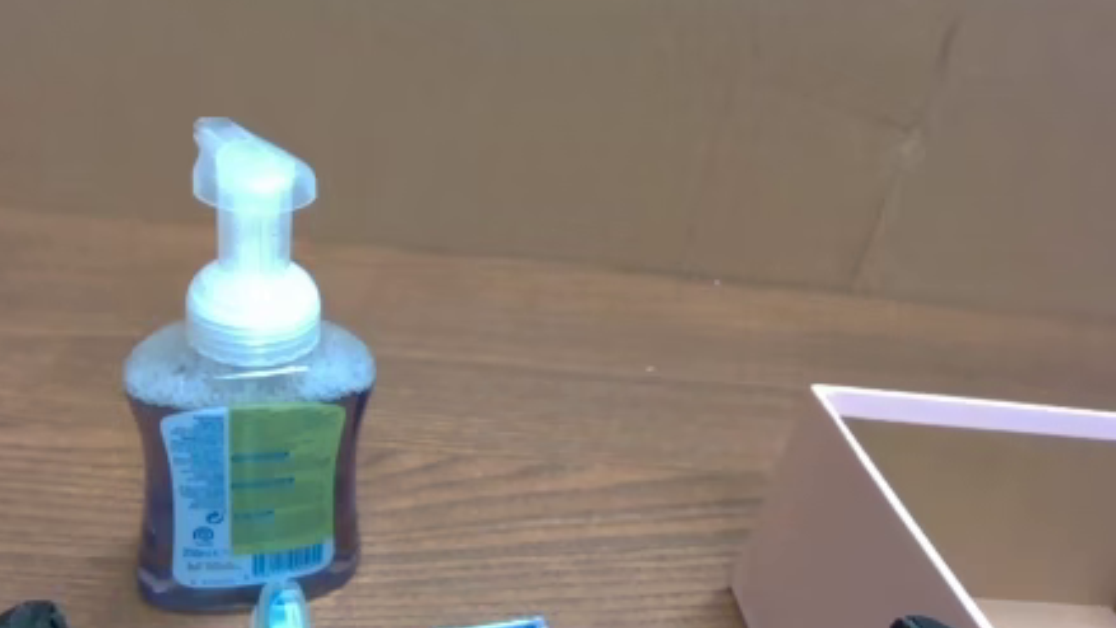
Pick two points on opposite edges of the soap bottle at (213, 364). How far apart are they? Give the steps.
True size ≈ 7.8 cm
Opposite edges: (125, 364), (372, 364)
Size in pixels = 372 − 125 = 247 px
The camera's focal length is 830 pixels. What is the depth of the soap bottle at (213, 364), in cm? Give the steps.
Depth = focal length × true size / size in pixels = 830 × 7.8 / 247 = 26.2 cm
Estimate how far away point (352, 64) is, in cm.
54.1
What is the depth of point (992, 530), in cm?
34.3
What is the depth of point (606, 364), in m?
0.497
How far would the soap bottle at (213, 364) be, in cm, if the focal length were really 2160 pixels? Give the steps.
Depth = focal length × true size / size in pixels = 2160 × 7.8 / 247 = 68.2 cm
